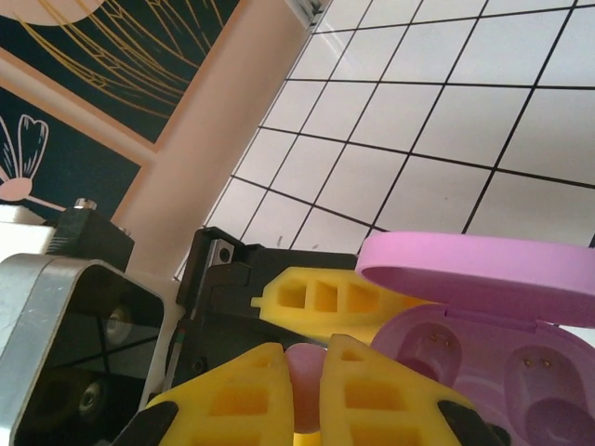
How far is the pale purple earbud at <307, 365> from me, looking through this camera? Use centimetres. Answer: 7.7 cm
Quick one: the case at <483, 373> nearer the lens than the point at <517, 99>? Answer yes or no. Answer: yes
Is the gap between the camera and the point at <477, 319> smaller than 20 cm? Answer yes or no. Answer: yes
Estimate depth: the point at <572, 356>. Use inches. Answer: 3.2 in
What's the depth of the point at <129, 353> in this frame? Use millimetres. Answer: 107 mm
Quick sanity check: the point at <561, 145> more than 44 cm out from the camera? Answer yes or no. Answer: no
